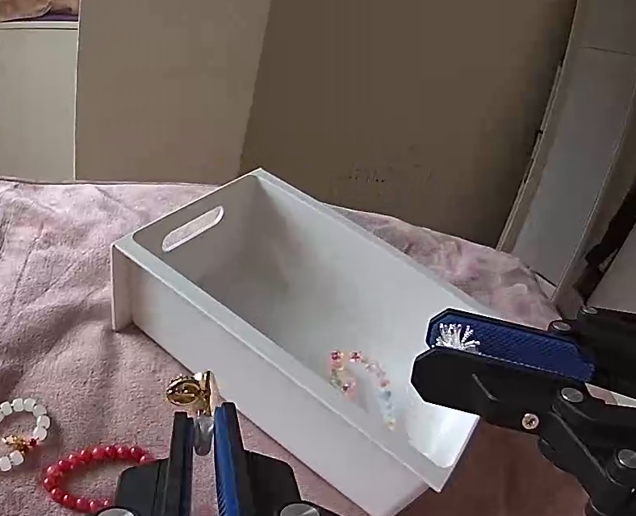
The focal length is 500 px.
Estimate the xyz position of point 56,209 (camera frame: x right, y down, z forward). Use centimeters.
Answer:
(-29.2, -6.0, 50.5)

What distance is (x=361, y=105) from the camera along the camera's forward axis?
1181 millimetres

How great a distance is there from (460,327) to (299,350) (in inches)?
12.04

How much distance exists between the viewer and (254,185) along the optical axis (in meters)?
0.476

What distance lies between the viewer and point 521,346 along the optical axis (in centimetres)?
15.6

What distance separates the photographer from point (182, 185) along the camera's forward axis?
606 mm

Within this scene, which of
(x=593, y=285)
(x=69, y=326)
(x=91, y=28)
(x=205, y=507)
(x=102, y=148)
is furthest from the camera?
(x=593, y=285)

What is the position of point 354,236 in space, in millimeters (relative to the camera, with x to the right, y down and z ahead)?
(33, -19, 441)

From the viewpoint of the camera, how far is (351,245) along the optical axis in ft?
1.464

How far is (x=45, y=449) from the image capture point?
11.87 inches

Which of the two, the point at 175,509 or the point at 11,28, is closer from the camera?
the point at 175,509

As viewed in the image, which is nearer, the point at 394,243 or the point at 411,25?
the point at 394,243

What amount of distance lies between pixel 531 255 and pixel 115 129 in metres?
1.337

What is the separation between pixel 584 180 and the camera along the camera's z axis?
4.704 feet

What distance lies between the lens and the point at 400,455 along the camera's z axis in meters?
0.279

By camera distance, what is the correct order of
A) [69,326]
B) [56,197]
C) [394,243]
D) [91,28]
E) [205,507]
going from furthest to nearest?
[91,28] → [394,243] → [56,197] → [69,326] → [205,507]

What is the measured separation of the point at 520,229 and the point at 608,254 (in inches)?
20.69

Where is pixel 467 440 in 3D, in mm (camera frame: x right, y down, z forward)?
(103, 115, 300)

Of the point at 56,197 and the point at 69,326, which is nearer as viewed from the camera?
the point at 69,326

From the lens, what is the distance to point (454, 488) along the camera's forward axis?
378 mm

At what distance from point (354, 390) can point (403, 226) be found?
30.4cm

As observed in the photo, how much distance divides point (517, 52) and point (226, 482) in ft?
4.501

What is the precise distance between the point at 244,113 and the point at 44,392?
832mm
